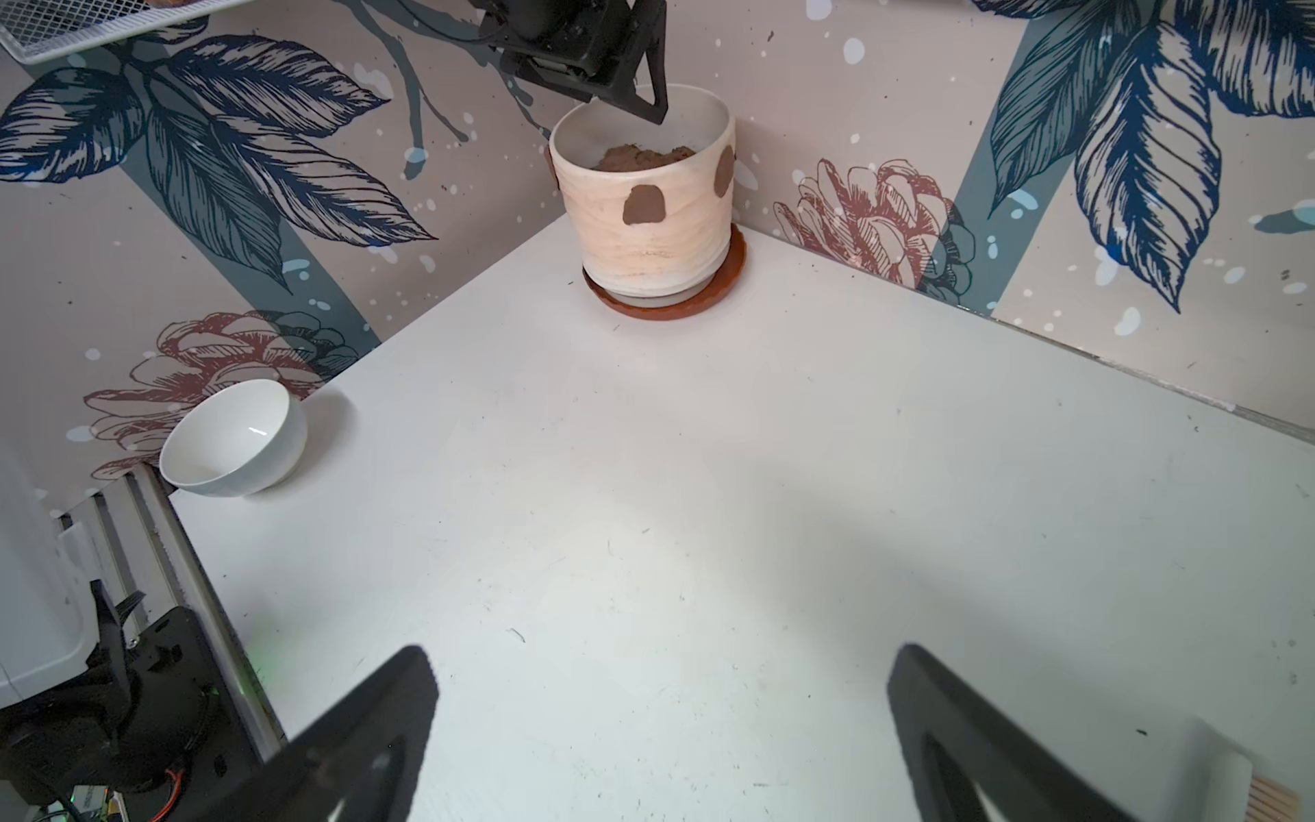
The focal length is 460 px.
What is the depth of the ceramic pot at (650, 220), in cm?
49.6
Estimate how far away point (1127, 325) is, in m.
0.482
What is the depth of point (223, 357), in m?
0.535
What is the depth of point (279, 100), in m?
0.481
